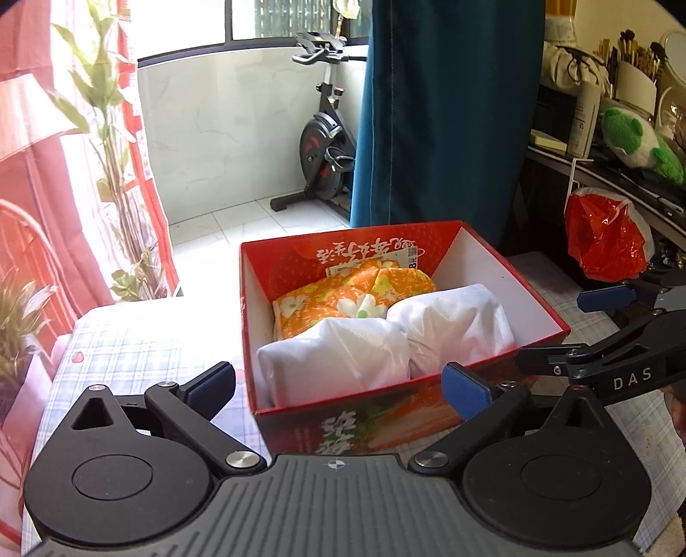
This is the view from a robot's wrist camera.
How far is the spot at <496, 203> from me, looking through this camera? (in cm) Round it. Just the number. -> 49
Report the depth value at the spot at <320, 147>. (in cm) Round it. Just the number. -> 160
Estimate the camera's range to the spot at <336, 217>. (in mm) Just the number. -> 1753
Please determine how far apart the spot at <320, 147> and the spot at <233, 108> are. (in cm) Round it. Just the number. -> 59
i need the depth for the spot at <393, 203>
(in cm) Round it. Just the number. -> 49
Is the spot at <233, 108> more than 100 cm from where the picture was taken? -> yes
